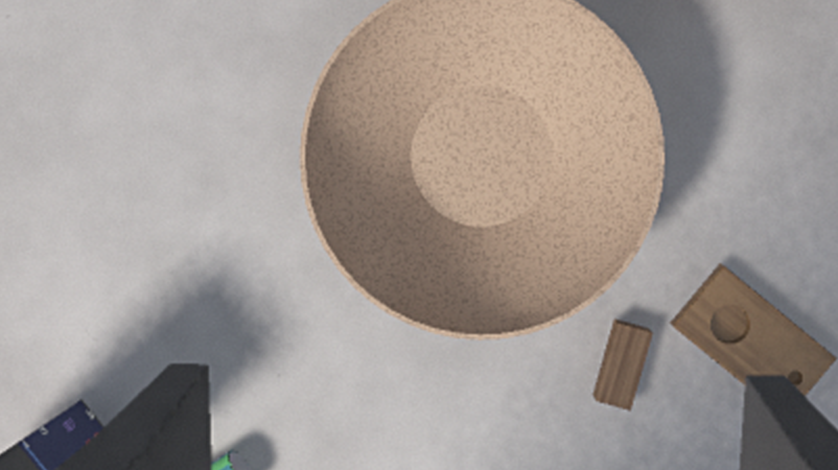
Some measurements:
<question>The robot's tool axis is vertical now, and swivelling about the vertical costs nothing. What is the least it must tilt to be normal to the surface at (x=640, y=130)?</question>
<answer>57 deg</answer>
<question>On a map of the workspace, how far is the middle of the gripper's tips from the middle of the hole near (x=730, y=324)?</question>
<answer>125 mm</answer>
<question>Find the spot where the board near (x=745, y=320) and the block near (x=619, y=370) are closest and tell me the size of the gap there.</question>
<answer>10 mm</answer>
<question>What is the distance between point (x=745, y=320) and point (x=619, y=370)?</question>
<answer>65 mm</answer>
